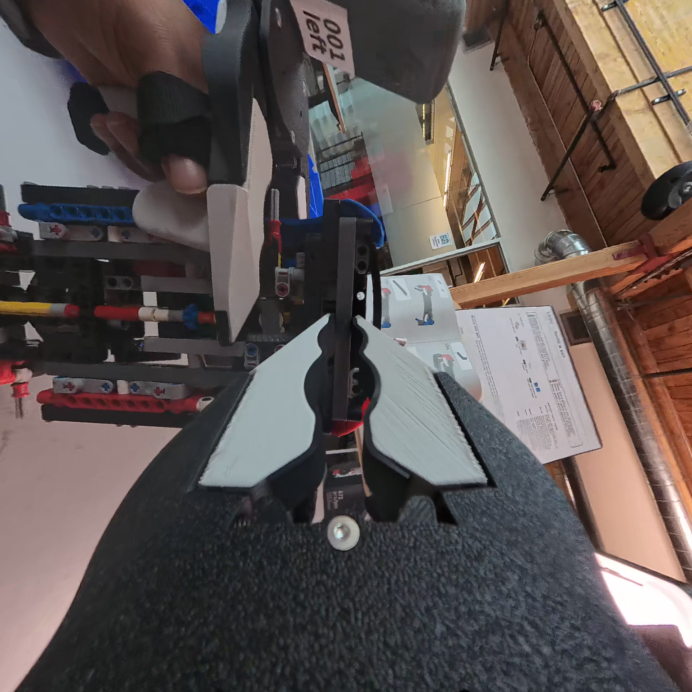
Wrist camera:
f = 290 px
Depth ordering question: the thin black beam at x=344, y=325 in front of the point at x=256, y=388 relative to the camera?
No
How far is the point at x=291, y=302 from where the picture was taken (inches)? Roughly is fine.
Around 6 inches
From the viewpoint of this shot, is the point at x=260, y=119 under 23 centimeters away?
Yes
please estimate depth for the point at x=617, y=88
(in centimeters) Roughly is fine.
Around 265 centimeters
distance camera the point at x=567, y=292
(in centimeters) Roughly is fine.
Around 357 centimeters
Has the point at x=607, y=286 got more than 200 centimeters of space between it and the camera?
Yes
